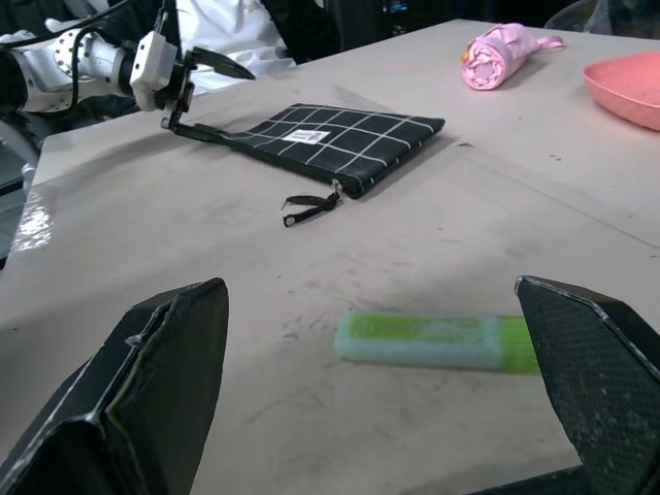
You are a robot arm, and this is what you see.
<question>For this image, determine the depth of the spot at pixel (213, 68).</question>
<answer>18.2 inches</answer>
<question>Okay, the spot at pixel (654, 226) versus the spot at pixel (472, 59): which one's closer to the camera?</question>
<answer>the spot at pixel (654, 226)</answer>
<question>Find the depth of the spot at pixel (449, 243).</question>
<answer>10.3 inches</answer>
